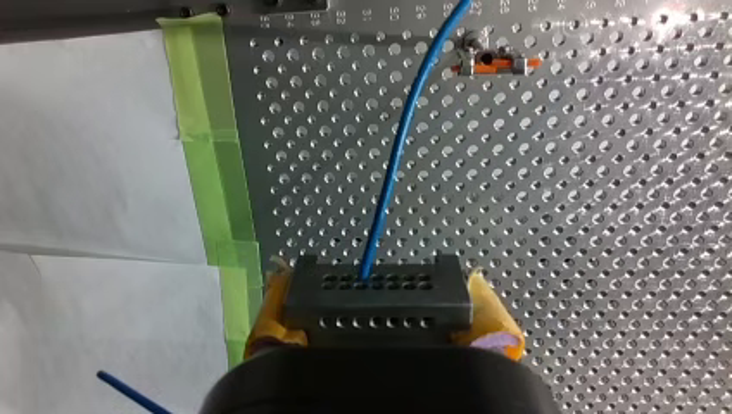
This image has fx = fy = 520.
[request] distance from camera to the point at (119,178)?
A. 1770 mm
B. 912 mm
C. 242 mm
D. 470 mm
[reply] D.
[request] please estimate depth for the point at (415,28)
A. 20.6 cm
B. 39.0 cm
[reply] B.
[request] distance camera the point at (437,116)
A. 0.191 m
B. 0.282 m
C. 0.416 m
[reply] C.
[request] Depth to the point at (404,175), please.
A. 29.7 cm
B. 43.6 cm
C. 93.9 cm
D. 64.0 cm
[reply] B.
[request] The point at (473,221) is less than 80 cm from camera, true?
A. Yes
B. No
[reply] A.
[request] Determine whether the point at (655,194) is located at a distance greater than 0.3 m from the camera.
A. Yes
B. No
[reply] A.
